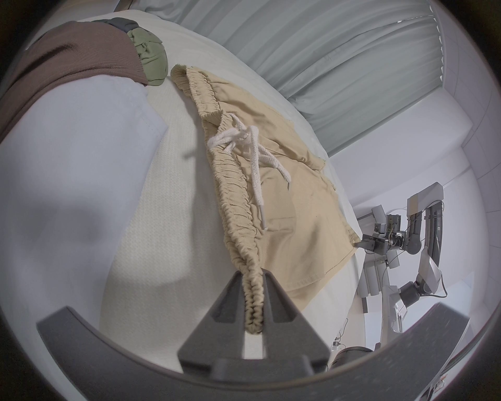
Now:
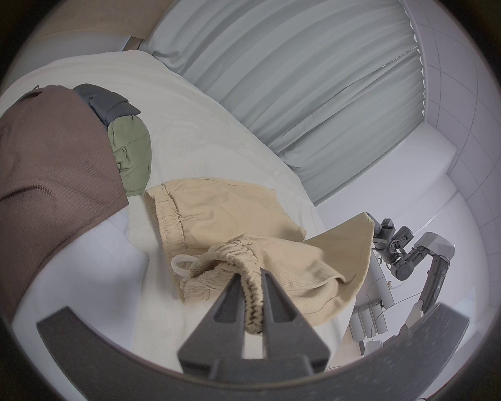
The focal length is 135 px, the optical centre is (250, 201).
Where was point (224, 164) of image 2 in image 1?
[239, 85]
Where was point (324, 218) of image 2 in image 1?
[335, 171]
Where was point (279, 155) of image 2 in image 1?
[289, 100]
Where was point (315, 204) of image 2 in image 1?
[329, 154]
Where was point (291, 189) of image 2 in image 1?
[305, 130]
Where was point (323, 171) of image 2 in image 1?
[337, 121]
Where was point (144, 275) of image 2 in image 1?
[162, 144]
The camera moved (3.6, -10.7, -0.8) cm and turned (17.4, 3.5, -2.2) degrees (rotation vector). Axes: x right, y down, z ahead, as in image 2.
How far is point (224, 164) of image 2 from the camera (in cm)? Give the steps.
Same point in image 1: (239, 85)
Lens distortion: too large to triangulate
Estimated depth ≈ 39.1 cm
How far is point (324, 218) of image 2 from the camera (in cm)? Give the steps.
Same point in image 1: (335, 171)
Lens distortion: too large to triangulate
Estimated depth ≈ 203.8 cm
